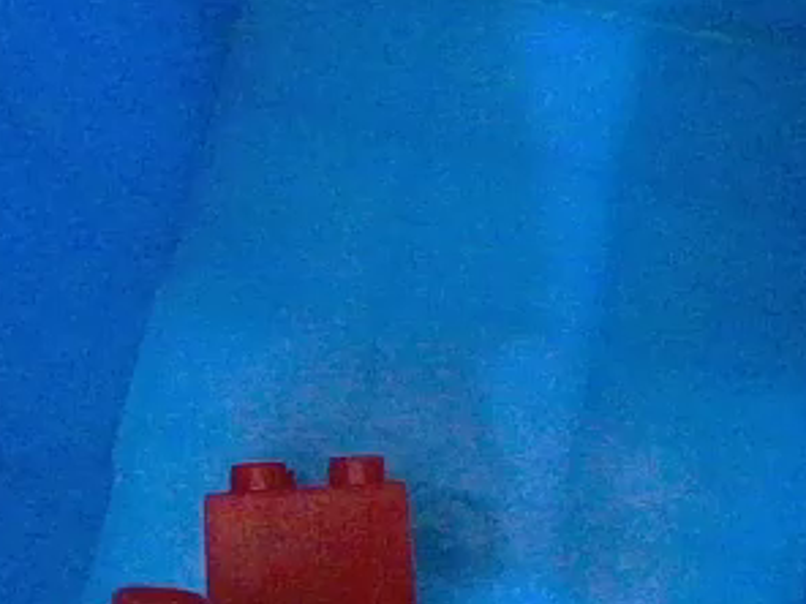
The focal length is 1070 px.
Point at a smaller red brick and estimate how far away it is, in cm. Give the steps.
Location: (311, 553)
Endpoints: (205, 548), (412, 548)
Size in the image = 412 - 205 = 207 px
Real size ≈ 3.0 cm
Distance = focal length × real size / size in the image = 1070 × 3.0 / 207 = 15.5 cm
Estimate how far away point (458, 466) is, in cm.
19.6
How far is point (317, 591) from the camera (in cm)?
15.6
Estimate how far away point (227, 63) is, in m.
0.21
